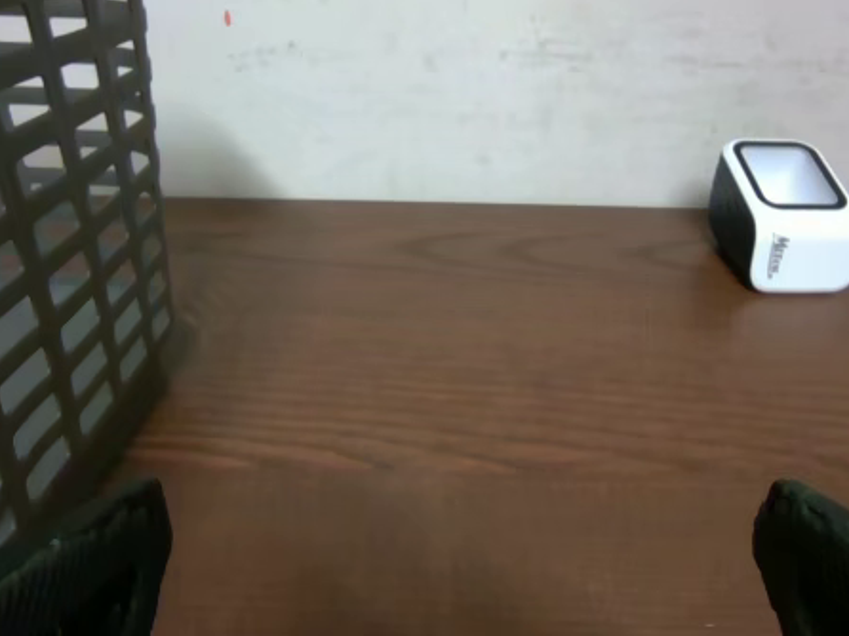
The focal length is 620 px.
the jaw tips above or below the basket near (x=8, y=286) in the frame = below
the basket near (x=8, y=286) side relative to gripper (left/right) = left
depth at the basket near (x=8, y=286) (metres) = 0.214
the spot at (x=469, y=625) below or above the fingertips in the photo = below
